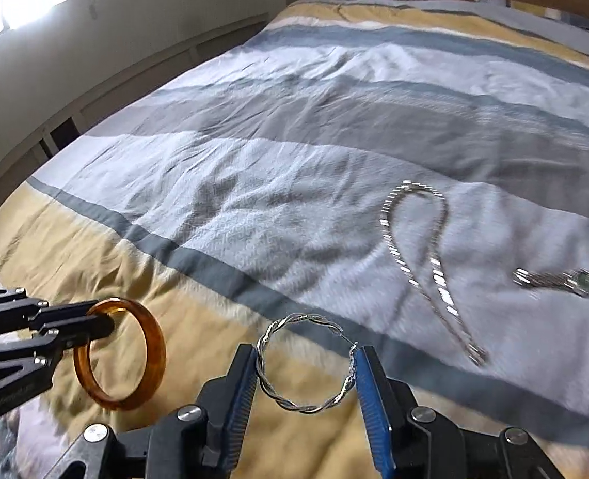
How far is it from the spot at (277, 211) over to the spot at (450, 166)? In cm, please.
Somewhere around 17.9 cm.
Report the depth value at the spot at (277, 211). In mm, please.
About 289 mm.
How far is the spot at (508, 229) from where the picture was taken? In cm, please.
22.1 cm or so.
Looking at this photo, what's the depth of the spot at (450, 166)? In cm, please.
The depth is 29.0 cm.
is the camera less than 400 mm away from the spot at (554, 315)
Yes.
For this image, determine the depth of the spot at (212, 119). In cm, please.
Close to 50.6 cm.
